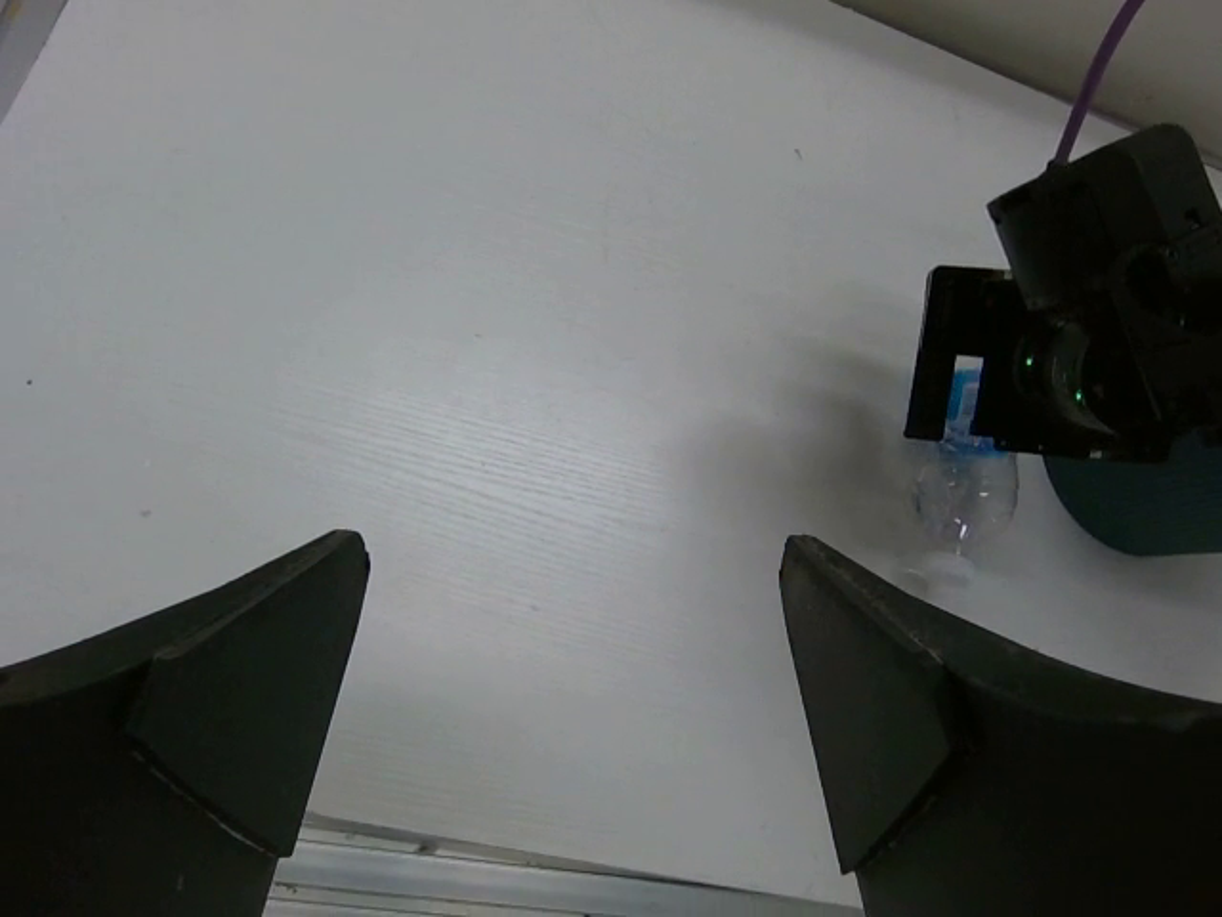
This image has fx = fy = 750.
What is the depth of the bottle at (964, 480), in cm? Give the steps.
Physical size ≈ 15.3 cm
Edge pixels: (964, 369), (964, 583)
Size in the image = 583 - 369 = 214 px
Distance from the camera = focal length × physical size / size in the image = 750 × 15.3 / 214 = 53.6 cm
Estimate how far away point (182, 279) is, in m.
0.442
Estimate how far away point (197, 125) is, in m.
0.467
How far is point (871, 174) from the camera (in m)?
0.601
